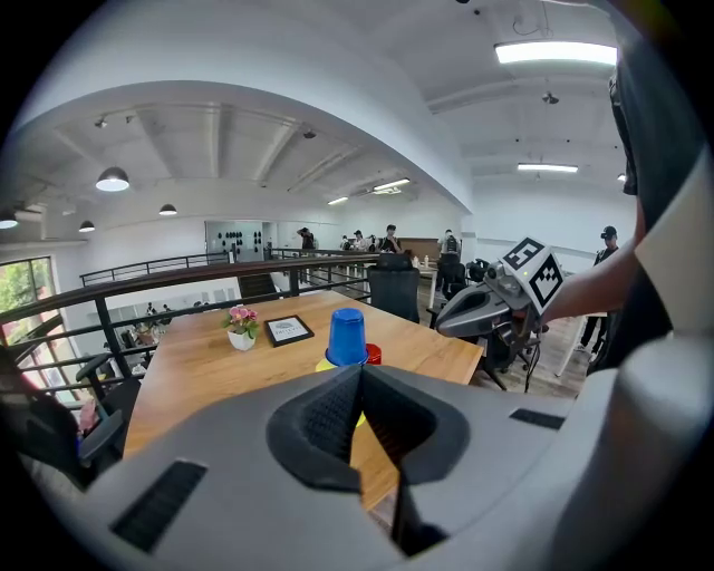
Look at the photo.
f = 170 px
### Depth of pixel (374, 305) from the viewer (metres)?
1.53

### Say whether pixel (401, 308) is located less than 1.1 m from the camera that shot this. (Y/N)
N

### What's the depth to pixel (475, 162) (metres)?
2.91

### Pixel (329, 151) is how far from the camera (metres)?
3.39

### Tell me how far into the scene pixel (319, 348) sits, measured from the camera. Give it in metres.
0.53

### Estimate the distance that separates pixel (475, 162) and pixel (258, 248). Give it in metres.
6.78

